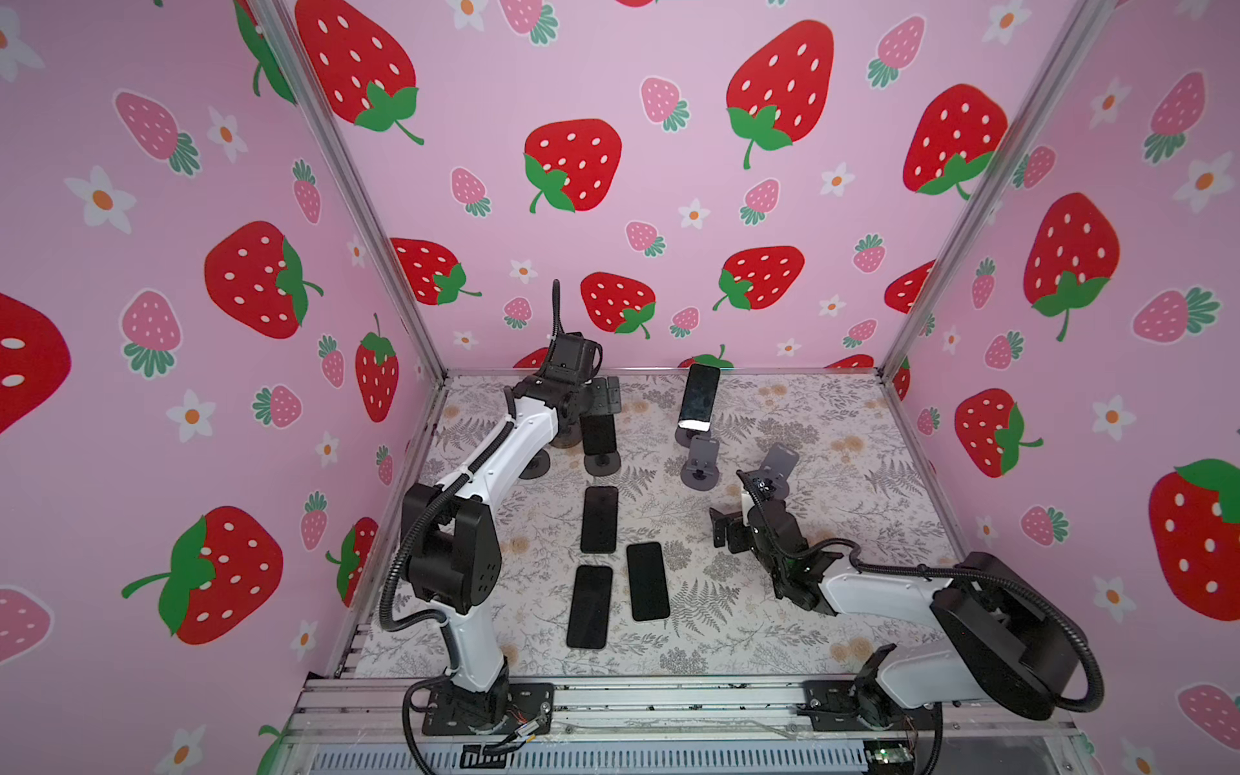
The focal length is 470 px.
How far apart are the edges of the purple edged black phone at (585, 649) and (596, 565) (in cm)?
14.3
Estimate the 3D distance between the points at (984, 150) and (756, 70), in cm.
45.2
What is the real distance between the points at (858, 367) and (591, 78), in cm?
93.5
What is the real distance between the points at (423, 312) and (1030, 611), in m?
1.19
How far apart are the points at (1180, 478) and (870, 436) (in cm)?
54.0
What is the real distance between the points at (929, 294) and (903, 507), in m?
0.48
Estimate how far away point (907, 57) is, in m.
0.75
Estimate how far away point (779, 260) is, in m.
1.04
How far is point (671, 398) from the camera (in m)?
1.18
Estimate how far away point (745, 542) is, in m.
0.80
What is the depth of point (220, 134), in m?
0.62
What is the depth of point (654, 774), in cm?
70.7
